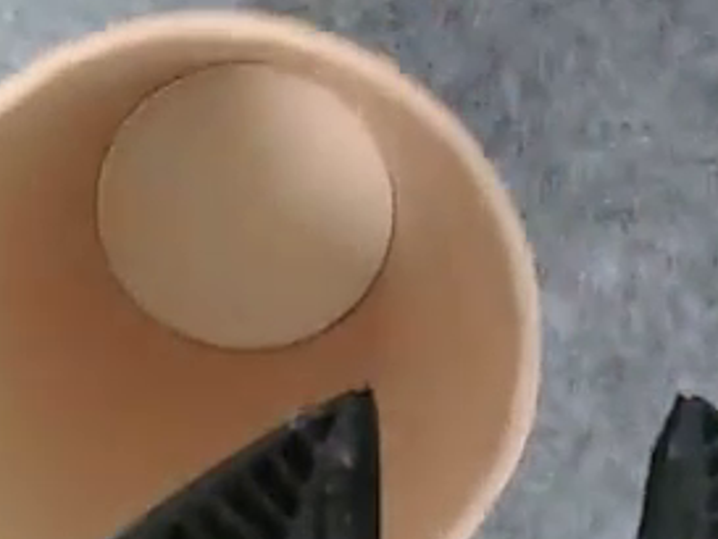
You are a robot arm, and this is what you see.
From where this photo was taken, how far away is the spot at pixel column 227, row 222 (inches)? 8.8 inches.
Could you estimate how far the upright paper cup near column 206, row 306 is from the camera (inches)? 8.9 inches.
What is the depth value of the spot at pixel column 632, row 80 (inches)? 8.7 inches.
